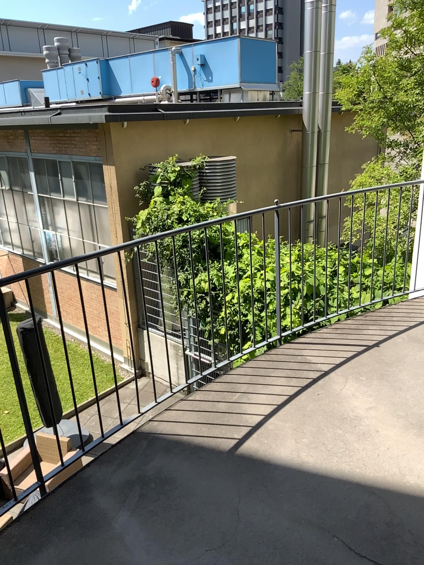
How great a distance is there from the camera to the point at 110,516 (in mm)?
1991

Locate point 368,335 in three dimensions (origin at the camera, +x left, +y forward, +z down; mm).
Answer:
(-1170, 3492, 439)

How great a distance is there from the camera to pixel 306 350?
330 cm

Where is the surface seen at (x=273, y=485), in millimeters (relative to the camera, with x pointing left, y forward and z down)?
(-283, 2125, 945)

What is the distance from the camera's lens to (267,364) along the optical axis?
3.15m

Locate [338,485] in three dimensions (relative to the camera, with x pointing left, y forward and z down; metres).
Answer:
(-0.57, 2.11, 0.94)

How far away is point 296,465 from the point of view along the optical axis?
224 cm

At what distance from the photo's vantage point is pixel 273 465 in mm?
2246

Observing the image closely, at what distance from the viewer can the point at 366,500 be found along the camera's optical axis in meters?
2.02

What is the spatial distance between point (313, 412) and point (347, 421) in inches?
7.2

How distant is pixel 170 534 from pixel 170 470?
14.4 inches

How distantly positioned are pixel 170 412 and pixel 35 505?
33.5 inches

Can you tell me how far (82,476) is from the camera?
222 centimetres

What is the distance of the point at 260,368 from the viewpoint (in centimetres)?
311

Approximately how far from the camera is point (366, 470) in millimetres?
2193
